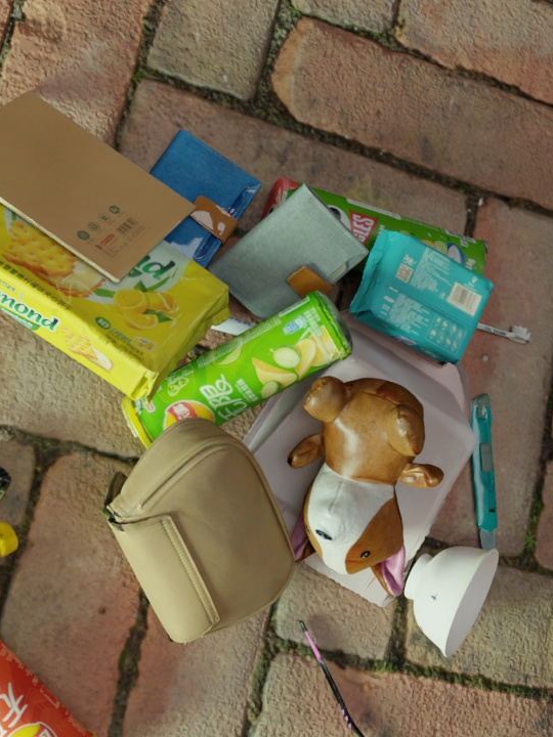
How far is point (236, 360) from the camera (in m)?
0.854
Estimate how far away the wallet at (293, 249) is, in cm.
93.2
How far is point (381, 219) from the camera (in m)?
0.950
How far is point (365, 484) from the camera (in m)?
0.802
